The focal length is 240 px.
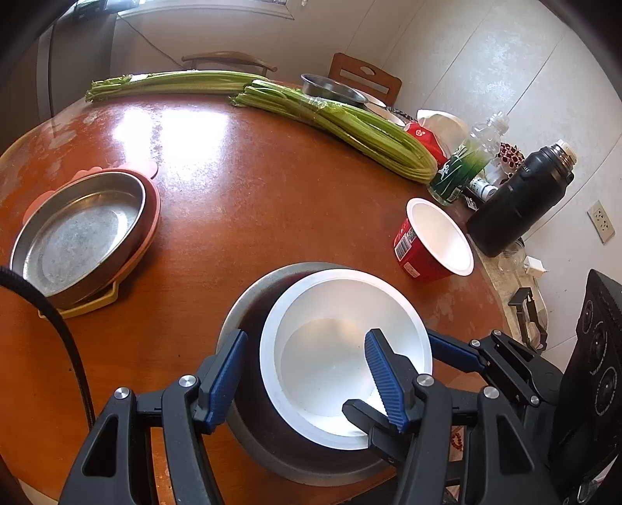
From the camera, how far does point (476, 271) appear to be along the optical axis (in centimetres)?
33.7

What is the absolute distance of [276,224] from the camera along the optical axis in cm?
23.0

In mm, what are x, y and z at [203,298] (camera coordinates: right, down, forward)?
(-80, 20, 167)

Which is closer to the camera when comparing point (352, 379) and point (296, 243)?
point (352, 379)

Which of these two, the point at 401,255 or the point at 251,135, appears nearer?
the point at 401,255

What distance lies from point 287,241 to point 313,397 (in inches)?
5.55

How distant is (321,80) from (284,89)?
19.1 cm

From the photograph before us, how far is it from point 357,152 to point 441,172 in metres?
0.170

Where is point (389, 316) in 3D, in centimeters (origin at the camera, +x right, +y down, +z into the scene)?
(5.6, 3.0, 15.6)

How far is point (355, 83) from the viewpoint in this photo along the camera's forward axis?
920mm

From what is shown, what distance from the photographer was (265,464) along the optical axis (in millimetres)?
89

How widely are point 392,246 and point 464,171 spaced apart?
0.244 metres

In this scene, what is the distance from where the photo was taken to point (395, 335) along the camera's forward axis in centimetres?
15.3

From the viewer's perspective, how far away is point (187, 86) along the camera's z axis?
0.321 m

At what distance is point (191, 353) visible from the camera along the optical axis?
0.144m

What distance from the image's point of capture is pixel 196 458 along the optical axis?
0.139 feet

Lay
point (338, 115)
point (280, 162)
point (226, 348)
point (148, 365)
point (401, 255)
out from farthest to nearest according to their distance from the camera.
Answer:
point (338, 115) > point (280, 162) > point (401, 255) > point (148, 365) > point (226, 348)

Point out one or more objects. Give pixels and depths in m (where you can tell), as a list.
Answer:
- white bowl (331,350): 0.154 m
- metal bowl (249,311): 0.131 m
- black flask (521,198)
- red paper cup (432,241)
- metal plate (78,237)
- green bottle (463,163): 0.333 m
